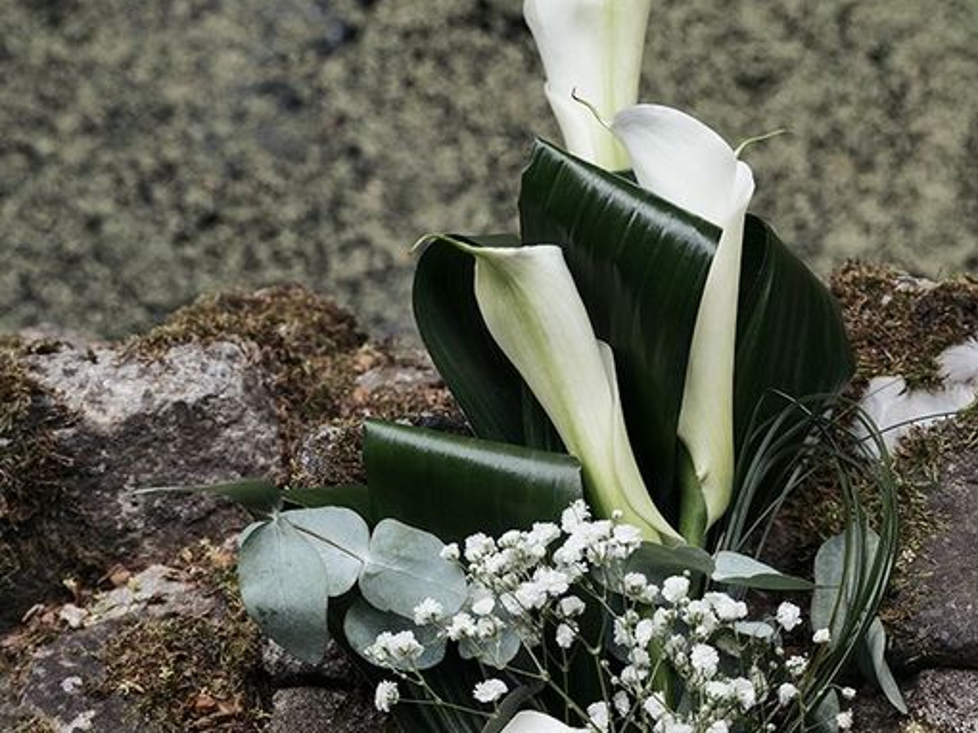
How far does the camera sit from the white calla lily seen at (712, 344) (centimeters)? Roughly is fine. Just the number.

137

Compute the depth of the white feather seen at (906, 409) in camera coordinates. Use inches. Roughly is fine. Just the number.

58

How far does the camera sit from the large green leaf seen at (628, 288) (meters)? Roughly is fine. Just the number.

1.36

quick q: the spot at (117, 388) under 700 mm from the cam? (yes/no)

No

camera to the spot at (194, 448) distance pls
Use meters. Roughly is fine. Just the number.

1.51

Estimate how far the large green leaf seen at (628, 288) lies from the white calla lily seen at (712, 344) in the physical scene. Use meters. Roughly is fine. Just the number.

0.05

